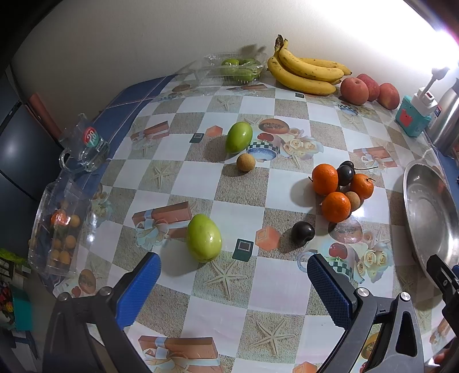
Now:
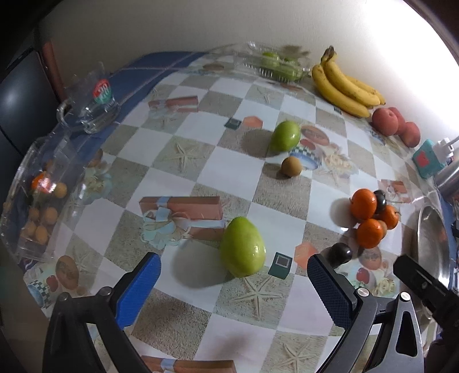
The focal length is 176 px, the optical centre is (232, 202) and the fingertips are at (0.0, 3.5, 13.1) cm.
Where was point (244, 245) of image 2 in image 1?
[197, 235]
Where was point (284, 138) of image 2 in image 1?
[234, 139]
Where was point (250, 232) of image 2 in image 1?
[202, 224]
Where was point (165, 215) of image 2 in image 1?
[150, 223]
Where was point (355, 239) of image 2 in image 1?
[322, 216]
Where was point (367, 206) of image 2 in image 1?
[325, 180]
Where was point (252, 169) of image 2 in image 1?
[213, 173]
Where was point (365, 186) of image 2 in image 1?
[328, 161]
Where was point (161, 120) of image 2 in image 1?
[141, 149]
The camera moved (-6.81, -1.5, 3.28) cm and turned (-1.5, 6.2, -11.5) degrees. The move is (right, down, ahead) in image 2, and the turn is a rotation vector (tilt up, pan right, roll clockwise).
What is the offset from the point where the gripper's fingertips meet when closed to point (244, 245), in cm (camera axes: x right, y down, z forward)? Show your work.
Match in image 1: (197, 235)
Lens distortion: small
Corrected for the turn = (197, 235) rotated by (1.5, -6.2, 11.5) degrees = (171, 221)
Parallax in x = 171 - 244 = -73 px
Pixels from centre = 171 - 232 = -61 px
Depth = (focal length × move right - pixels from centre × move ahead) / parallax = (176 × (-6.81) - (-61) × 3.28) / (-73) = (-1198.56 - (-200.08)) / (-73) = -998.48 / (-73) = 13.7 cm
Right of the camera = (x - centre x) × depth / focal length = (244 - 232) × 13.7 / 176 = 0.9 cm
Down from the camera = (y - centre y) × depth / focal length = (245 - 202) × 13.7 / 176 = 3.3 cm
From the fingertips = (right, down, depth) - fingertips = (0.9, 3.3, 13.7) - (0.0, 3.5, 13.1) = (0.9, -0.2, 0.6) cm
Between the fingers? maybe
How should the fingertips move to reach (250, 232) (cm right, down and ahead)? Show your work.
Match in image 1: (202, 224)
Lens distortion: small
Corrected for the turn = (202, 224) rotated by (1.5, -6.2, 11.5) degrees = (179, 211)
Parallax in x = 179 - 250 = -71 px
Pixels from centre = 179 - 232 = -53 px
Depth = (focal length × move right - pixels from centre × move ahead) / parallax = (176 × (-6.81) - (-53) × 3.28) / (-71) = (-1198.56 - (-173.84)) / (-71) = -1024.72 / (-71) = 14.4 cm
Right of the camera = (x - centre x) × depth / focal length = (250 - 232) × 14.4 / 176 = 1.5 cm
Down from the camera = (y - centre y) × depth / focal length = (232 - 202) × 14.4 / 176 = 2.5 cm
From the fingertips = (right, down, depth) - fingertips = (1.5, 2.5, 14.4) - (0.0, 3.5, 13.1) = (1.5, -1.0, 1.3) cm
Between the fingers? no
